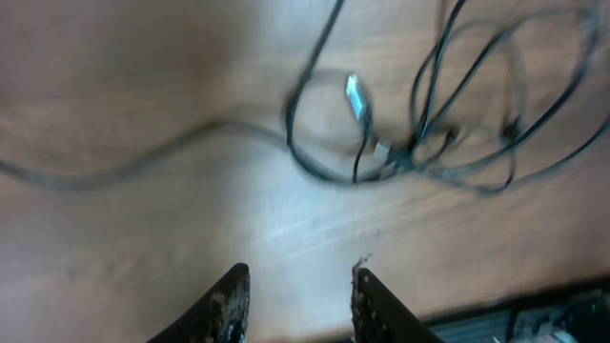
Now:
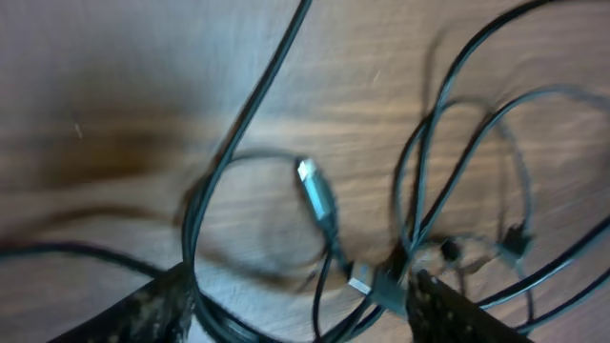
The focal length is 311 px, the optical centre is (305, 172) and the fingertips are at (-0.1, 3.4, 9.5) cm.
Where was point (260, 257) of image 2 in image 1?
[327, 133]
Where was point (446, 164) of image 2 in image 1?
[458, 72]
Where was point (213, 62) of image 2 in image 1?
[297, 19]
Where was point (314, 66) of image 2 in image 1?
[358, 13]
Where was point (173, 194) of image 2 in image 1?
[279, 96]
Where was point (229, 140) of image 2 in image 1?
[307, 66]
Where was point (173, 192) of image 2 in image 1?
[279, 95]
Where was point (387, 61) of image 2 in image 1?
[410, 4]
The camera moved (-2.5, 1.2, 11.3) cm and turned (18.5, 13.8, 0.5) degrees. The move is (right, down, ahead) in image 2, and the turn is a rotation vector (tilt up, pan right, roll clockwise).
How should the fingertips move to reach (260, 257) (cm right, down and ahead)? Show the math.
Same point in image 1: (327, 133)
Lens distortion: small
Corrected for the turn = (327, 133) rotated by (-18.5, -13.8, -0.5) degrees = (251, 235)
Disparity in y = 235 − 257 = -22 px
Pixels from centre = 235 − 172 = 63 px
Depth = (focal length × move down − pixels from centre × move ahead) ÷ disparity = (311 × 1.2 − 63 × 11.3) ÷ (-22) = (373.2 − 711.9) ÷ (-22) = -338.7 ÷ (-22) = 15.4 cm
Right of the camera = (x − centre x) × depth ÷ focal length = (260 − 305) × 15.4 ÷ 311 = -2.2 cm
Down from the camera = (y − centre y) × depth ÷ focal length = (257 − 172) × 15.4 ÷ 311 = 4.2 cm
From the fingertips = (right, down, depth) − fingertips = (-2.2, 4.2, 15.4) − (-0.1, 3.4, 9.5) = (-2.1, 0.8, 5.9) cm
Between the fingers? no
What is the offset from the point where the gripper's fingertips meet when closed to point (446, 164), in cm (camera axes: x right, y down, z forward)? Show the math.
Same point in image 1: (458, 72)
Lens distortion: small
Corrected for the turn = (458, 72) rotated by (-18.5, -13.8, -0.5) degrees = (368, 179)
Disparity in x = 368 − 446 = -78 px
Pixels from centre = 368 − 305 = 63 px
Depth = (focal length × move right − pixels from centre × move ahead) ÷ disparity = (311 × (-2.5) − 63 × 11.3) ÷ (-78) = (-777.5 − 711.9) ÷ (-78) = -1489.4 ÷ (-78) = 19.1 cm
Right of the camera = (x − centre x) × depth ÷ focal length = (446 − 305) × 19.1 ÷ 311 = 8.7 cm
Down from the camera = (y − centre y) × depth ÷ focal length = (164 − 172) × 19.1 ÷ 311 = -0.5 cm
From the fingertips = (right, down, depth) − fingertips = (8.7, -0.5, 19.1) − (-0.1, 3.4, 9.5) = (8.8, -3.9, 9.6) cm
Between the fingers? no
